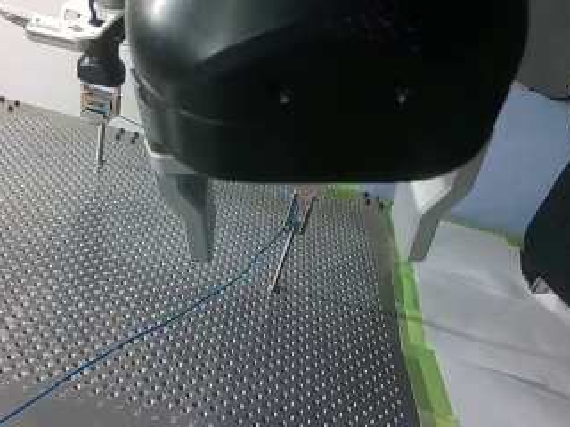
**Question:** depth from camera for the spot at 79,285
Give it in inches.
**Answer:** 27.6 inches

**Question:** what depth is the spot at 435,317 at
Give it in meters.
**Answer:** 0.870 meters

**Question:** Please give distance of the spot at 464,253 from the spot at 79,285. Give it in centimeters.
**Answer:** 73.3 centimeters

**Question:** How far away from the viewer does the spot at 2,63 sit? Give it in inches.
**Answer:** 59.0 inches

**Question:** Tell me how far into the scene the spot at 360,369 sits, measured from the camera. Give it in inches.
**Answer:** 28.3 inches

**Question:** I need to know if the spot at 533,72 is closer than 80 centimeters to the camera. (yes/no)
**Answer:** no

